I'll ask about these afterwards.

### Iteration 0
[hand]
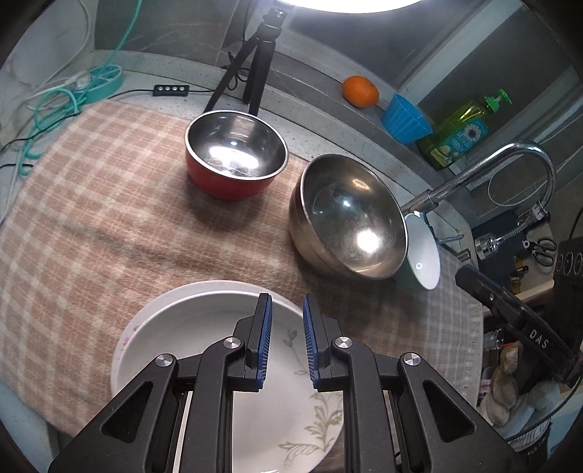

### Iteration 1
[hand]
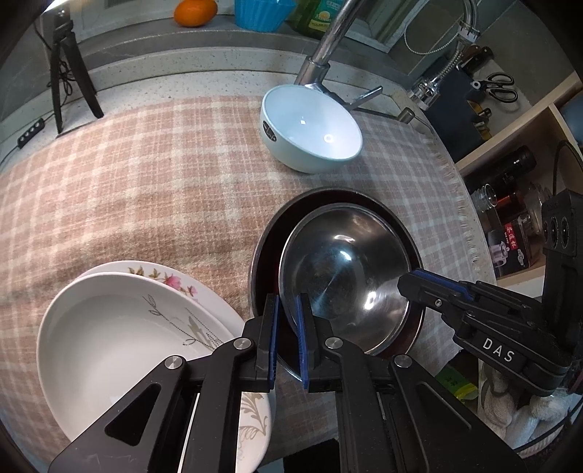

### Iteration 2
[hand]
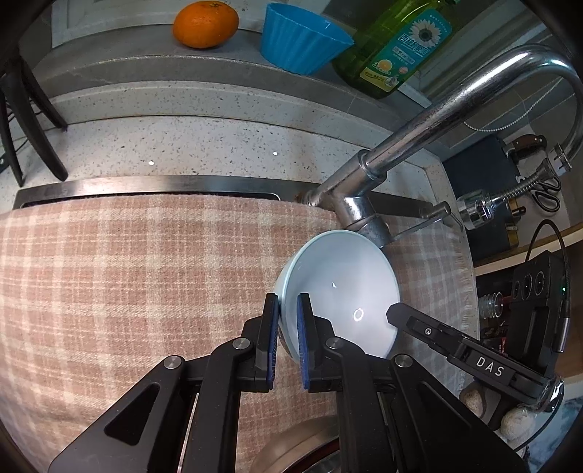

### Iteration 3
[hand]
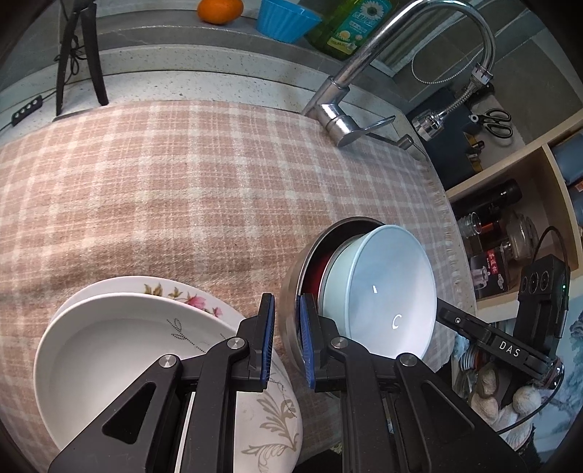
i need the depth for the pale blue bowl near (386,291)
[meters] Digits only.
0.150
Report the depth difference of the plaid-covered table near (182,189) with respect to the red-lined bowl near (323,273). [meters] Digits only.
0.053
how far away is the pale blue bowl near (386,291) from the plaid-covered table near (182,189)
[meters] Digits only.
0.188
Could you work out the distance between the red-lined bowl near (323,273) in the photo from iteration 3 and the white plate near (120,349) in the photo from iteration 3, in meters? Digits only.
0.141
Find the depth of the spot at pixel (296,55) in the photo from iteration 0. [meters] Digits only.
0.362
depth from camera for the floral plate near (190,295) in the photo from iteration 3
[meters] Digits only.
0.136
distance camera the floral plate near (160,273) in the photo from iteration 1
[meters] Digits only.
0.143
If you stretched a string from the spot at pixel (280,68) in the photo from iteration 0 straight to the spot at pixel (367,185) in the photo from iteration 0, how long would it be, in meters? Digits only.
0.284
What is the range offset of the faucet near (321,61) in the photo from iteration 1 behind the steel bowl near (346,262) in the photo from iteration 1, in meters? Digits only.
0.041
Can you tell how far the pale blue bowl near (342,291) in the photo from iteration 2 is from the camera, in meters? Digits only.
0.173
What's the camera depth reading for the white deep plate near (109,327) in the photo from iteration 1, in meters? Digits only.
0.120
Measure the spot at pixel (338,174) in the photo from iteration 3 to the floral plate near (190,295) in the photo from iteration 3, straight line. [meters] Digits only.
0.232
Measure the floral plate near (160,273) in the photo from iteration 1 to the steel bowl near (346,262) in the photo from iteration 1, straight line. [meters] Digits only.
0.145
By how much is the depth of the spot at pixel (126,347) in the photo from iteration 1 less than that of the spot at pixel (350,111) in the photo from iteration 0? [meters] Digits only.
0.239
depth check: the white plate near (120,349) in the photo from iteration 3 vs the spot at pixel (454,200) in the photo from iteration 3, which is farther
spot at pixel (454,200) in the photo from iteration 3
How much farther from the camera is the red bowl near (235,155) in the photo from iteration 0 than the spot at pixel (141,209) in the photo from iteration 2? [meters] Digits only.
0.092
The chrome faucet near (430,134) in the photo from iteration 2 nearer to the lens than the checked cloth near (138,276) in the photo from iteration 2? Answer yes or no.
Yes.
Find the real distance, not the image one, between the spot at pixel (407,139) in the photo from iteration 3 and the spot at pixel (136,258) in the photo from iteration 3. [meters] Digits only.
0.520
